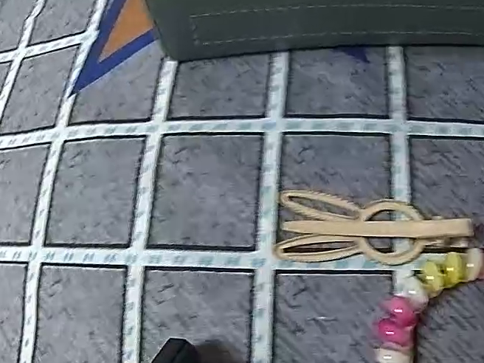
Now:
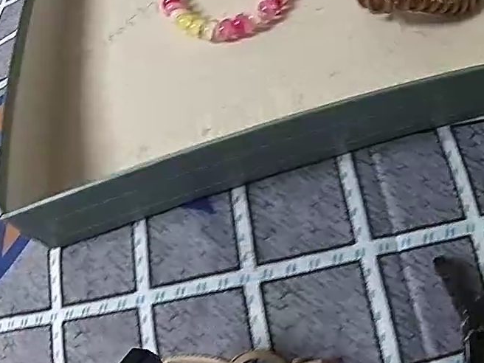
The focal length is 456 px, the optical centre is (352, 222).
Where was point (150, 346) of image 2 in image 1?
[271, 175]
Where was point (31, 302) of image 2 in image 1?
[125, 111]
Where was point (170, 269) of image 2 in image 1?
[310, 103]
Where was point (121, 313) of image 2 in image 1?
[242, 136]
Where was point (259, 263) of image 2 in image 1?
[409, 117]
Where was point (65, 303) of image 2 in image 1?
[171, 116]
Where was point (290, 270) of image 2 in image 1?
[440, 131]
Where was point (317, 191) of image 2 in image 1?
[472, 70]
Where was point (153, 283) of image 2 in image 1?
[288, 112]
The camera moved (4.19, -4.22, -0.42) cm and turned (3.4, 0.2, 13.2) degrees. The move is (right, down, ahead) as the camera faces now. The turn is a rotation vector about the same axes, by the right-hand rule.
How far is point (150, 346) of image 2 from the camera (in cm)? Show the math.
Match in image 1: (271, 175)
Lens distortion: too large to triangulate
Depth by eye ≈ 14.0 cm
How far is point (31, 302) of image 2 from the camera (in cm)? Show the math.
Match in image 1: (125, 111)
Lens distortion: too large to triangulate
Depth by eye ≈ 14.4 cm
